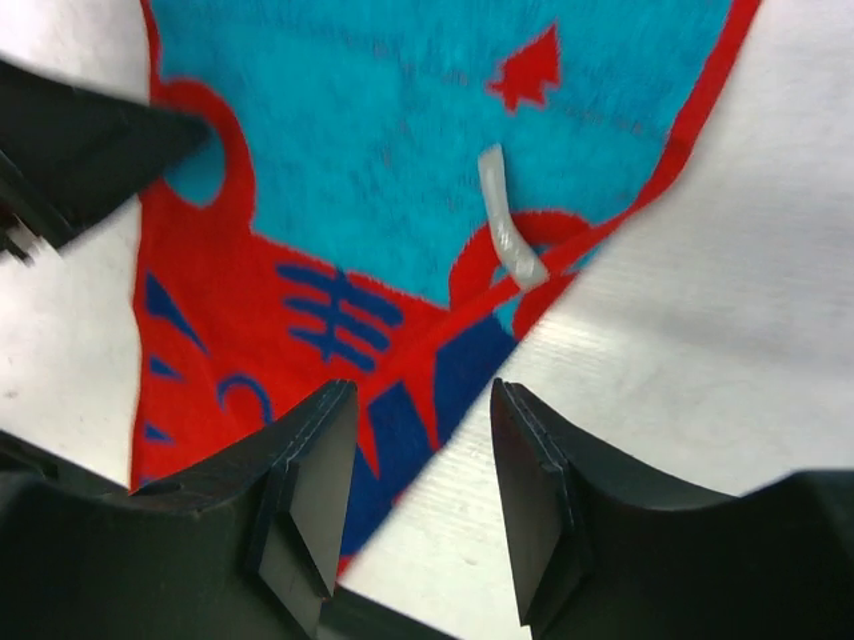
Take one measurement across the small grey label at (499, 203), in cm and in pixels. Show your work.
Physical span ≈ 5.9 cm
Opposite edges: (481, 154), (531, 287)
Apparent span = √((531 - 481)² + (287 - 154)²) = 142 px
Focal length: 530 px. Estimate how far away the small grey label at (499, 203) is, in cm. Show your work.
Depth = focal length × physical span / apparent span = 530 × 5.9 / 142 = 22.0 cm
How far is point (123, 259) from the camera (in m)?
0.310
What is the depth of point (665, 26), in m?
0.185
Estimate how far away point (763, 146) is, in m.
0.185
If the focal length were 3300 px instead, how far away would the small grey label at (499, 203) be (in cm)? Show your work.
Depth = focal length × physical span / apparent span = 3300 × 5.9 / 142 = 137.1 cm
